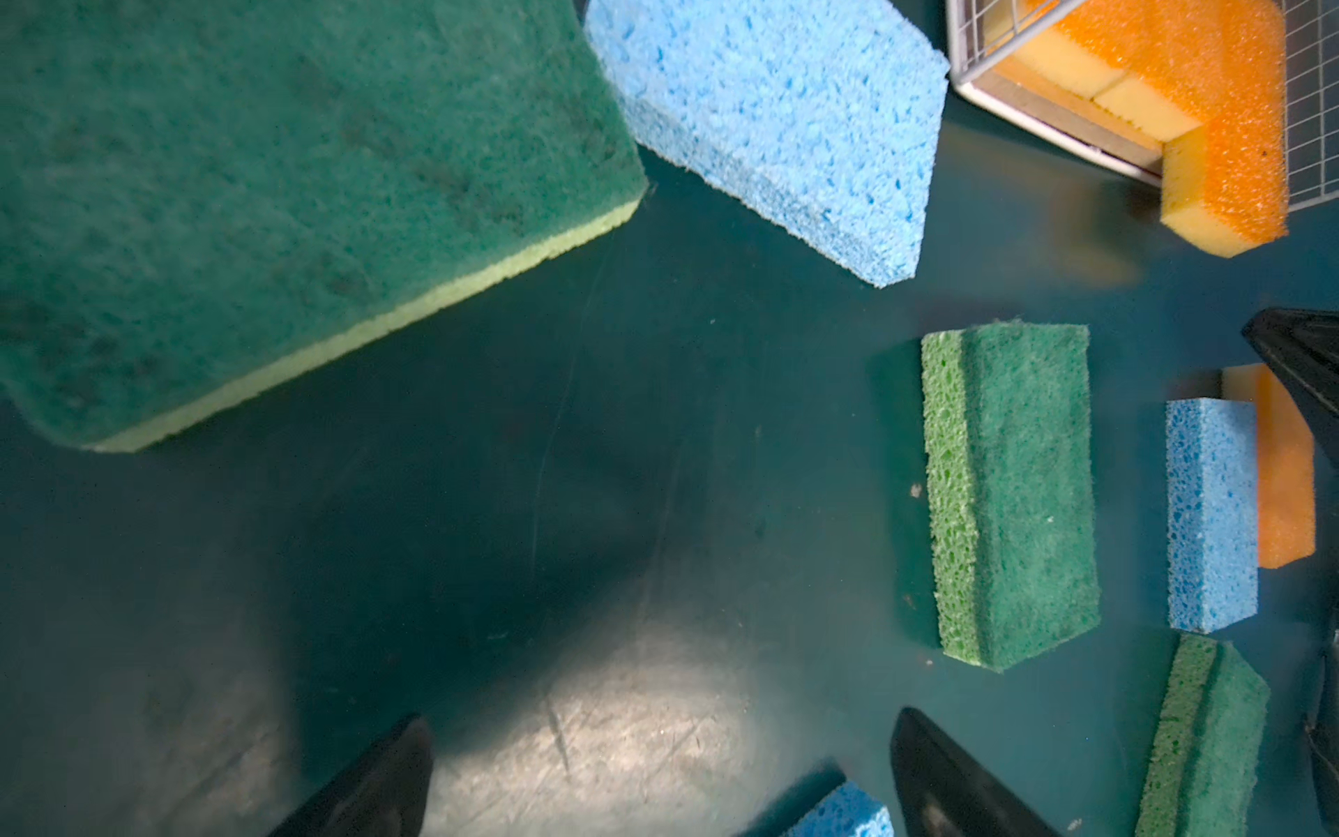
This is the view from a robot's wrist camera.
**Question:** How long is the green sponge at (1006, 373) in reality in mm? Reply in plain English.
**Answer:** It's 112 mm long.

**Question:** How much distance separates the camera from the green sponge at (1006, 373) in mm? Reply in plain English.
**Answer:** 161 mm, roughly.

